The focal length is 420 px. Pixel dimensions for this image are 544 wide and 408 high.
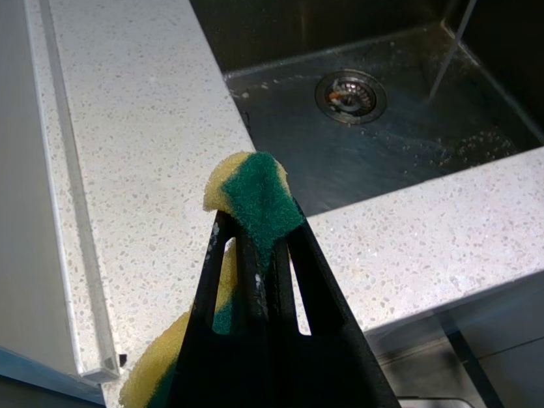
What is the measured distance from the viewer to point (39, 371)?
0.214 meters

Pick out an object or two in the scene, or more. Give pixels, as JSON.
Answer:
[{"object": "counter", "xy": [141, 145]}, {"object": "yellow-and-green sponge", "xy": [252, 190]}]

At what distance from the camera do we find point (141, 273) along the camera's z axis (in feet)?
1.053

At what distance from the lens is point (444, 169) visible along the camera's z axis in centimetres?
66.8

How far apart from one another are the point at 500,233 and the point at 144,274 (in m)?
0.296

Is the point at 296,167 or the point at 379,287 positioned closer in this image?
the point at 379,287

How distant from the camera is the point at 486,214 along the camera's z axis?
1.264 feet

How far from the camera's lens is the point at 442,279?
35.0 centimetres

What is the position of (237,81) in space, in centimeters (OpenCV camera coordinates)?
(-6.3, -20.8, 73.3)

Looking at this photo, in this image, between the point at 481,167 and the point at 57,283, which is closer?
the point at 57,283

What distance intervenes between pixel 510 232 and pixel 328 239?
0.154 m

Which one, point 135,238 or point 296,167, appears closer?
point 135,238

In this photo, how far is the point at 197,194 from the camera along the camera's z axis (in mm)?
364

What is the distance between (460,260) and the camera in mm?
360

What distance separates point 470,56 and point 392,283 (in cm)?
59.1

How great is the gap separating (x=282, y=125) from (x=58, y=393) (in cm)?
53.1

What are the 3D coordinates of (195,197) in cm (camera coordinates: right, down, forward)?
(-6.8, -0.5, 36.3)

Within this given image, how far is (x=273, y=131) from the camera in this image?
684 mm
